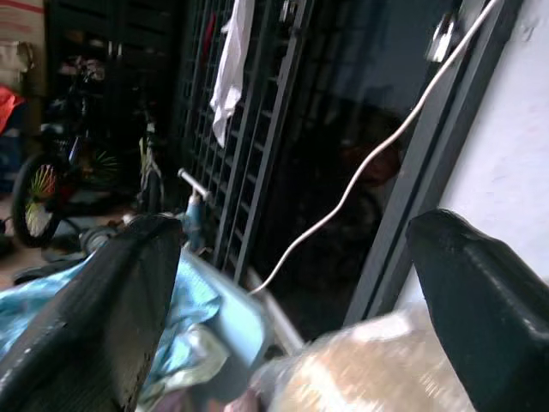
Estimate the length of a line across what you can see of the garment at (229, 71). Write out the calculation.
True size ≈ 9.0 cm
Opposite edges: (217, 70), (243, 74)
Size in pixels = √((243 - 217)² + (74 - 70)²) = 26 px
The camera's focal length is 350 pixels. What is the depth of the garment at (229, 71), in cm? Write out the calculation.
Distance = focal length · true size / size in pixels = 350 · 9.0 / 26 = 121.2 cm
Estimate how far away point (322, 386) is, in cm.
17.6
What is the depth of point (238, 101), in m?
1.355
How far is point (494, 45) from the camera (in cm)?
59.1
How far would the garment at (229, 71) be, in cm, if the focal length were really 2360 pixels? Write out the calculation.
Distance = focal length · true size / size in pixels = 2360 · 9.0 / 26 = 816.9 cm
